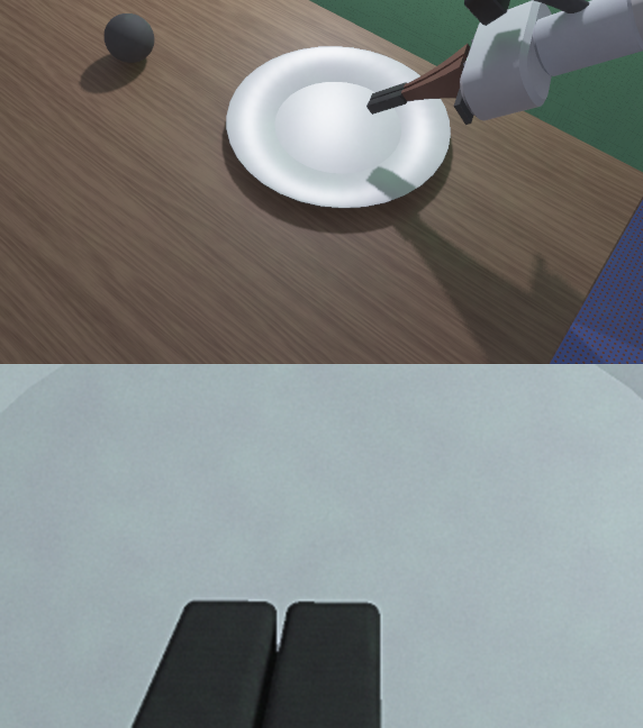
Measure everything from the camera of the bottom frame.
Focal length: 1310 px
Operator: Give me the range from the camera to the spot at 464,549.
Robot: 8.4 in.
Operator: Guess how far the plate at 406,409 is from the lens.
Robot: 9.1 in.
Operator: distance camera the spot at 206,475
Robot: 8.8 in.
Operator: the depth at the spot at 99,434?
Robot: 9.0 in.
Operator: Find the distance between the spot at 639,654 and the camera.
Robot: 8.0 in.
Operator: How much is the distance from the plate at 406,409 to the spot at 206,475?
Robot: 1.5 in.
